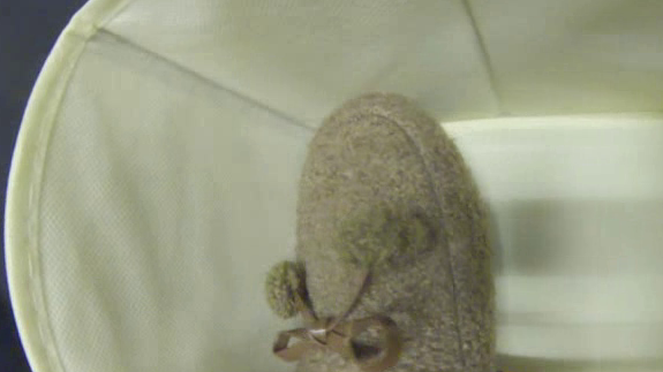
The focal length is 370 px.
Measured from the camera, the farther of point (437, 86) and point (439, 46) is point (437, 86).
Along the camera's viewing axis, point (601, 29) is 7.7 cm out.
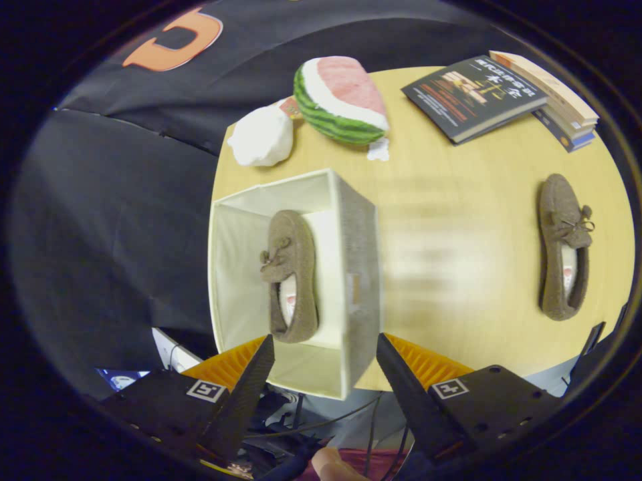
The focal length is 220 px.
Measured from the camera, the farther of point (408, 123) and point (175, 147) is point (175, 147).
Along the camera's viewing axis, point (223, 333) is 25.7 cm out.
